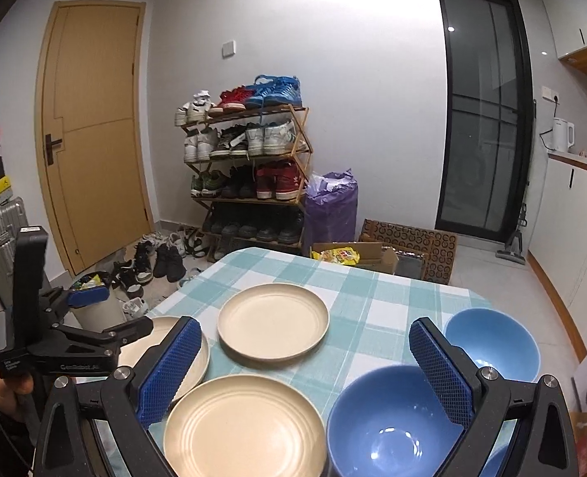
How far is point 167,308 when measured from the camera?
47.5cm

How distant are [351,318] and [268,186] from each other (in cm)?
84.1

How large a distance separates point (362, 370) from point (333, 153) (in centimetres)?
107.9

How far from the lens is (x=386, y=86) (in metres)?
0.960

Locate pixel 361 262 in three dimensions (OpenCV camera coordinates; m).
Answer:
(0.292, 0.102, 1.060)

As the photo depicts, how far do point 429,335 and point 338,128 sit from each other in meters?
1.219

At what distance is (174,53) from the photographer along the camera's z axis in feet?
4.480

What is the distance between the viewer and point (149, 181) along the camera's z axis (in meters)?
1.923

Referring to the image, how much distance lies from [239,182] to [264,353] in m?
1.029

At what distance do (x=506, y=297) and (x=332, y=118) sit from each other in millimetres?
1393

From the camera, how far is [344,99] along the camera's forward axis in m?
1.071

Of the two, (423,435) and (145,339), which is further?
(145,339)

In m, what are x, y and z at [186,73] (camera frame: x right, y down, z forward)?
(-0.768, -1.168, 1.395)

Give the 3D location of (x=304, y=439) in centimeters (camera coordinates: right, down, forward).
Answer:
(1.0, 23.8, 23.2)

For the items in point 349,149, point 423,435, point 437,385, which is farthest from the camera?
point 349,149

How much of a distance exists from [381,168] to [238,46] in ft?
3.660

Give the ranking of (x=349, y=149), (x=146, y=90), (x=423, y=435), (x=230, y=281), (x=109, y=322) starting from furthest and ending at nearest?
(x=146, y=90) > (x=349, y=149) > (x=109, y=322) > (x=230, y=281) > (x=423, y=435)

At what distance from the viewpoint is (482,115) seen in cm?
124.2

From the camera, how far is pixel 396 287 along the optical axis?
52.1 centimetres

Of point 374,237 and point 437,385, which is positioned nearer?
point 437,385

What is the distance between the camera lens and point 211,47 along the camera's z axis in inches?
48.89

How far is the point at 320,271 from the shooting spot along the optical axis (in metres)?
0.597

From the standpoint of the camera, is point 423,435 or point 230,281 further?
point 230,281
